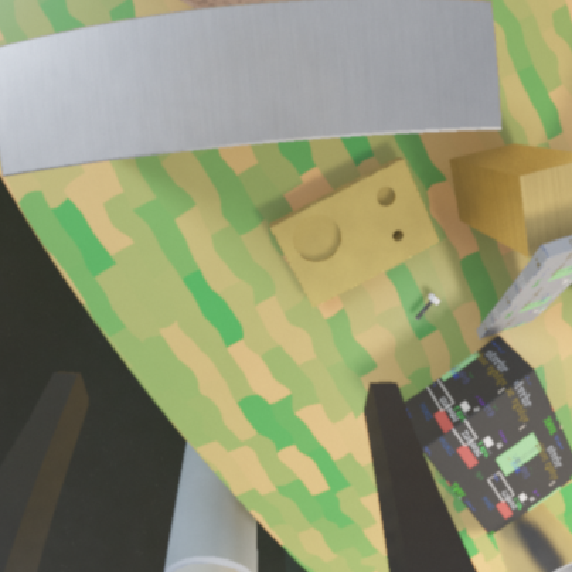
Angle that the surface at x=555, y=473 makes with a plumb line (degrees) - 90°
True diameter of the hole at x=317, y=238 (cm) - 3.1 centimeters
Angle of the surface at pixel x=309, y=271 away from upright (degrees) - 90°
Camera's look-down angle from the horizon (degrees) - 70°
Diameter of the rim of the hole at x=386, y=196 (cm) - 1.3 centimeters
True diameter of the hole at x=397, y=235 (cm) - 0.8 centimeters
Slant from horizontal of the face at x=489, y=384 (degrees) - 90°
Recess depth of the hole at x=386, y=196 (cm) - 0.5 centimeters
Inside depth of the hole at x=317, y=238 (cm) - 0.4 centimeters
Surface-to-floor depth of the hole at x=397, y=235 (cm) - 1.0 centimeters
